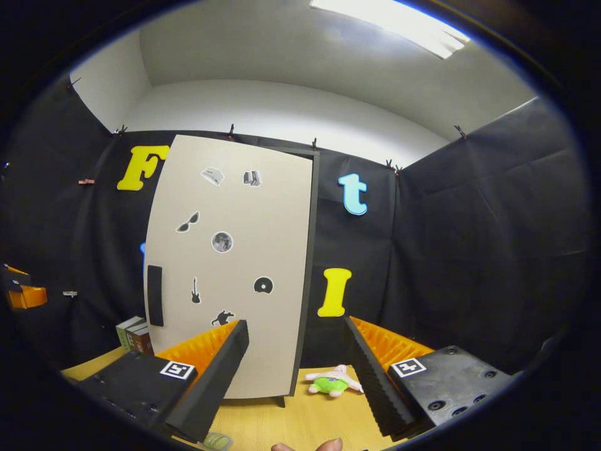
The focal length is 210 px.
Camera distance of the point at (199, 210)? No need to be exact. 368 mm
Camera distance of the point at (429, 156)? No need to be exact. 881 mm
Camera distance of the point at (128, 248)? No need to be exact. 609 mm
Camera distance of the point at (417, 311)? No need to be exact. 789 mm
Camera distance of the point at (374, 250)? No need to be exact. 1087 mm
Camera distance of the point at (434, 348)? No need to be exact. 584 mm
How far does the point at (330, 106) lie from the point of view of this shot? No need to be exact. 1360 mm
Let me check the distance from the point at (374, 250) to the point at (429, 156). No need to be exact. 694 mm
